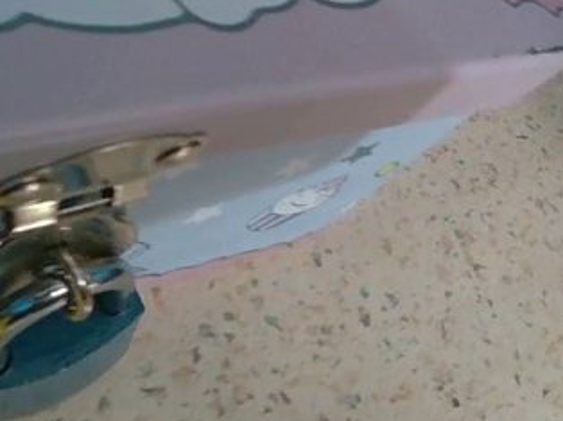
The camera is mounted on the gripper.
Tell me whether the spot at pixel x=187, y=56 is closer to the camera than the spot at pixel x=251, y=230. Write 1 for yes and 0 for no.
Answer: 1
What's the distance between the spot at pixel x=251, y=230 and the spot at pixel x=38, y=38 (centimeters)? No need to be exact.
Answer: Roughly 8 cm
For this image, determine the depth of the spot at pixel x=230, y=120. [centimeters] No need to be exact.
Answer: Roughly 7 cm
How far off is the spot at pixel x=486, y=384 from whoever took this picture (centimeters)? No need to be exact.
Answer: Roughly 17 cm
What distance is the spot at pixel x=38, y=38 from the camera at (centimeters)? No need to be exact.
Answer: Roughly 6 cm
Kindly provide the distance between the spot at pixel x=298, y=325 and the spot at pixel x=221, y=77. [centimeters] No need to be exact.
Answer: Roughly 9 cm
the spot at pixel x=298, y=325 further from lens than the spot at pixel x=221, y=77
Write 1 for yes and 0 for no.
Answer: 1
